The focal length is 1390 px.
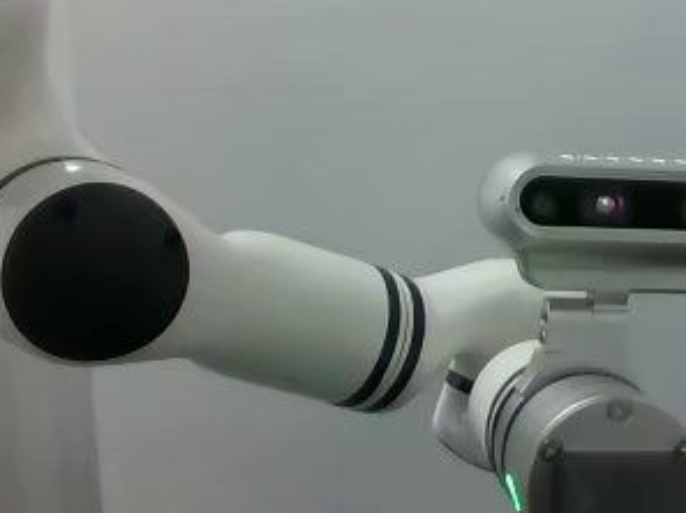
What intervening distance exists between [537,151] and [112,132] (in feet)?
0.715

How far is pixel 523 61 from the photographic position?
686 mm

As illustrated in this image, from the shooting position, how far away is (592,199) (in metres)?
0.446

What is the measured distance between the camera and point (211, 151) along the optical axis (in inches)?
28.57

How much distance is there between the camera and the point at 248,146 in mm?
721

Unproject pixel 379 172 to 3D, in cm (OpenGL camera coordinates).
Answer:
(1.8, 4.3, -70.7)

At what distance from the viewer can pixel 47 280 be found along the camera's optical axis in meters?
0.417

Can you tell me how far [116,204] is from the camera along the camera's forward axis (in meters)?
0.424

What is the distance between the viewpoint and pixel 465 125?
2.282 feet

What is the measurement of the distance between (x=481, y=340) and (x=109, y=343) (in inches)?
6.13

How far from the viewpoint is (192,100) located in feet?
2.381

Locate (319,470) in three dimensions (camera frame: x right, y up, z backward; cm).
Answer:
(-1.2, -11.0, -72.9)

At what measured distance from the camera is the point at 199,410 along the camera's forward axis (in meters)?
0.740

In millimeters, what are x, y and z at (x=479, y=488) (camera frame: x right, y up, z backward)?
(69, -119, -713)
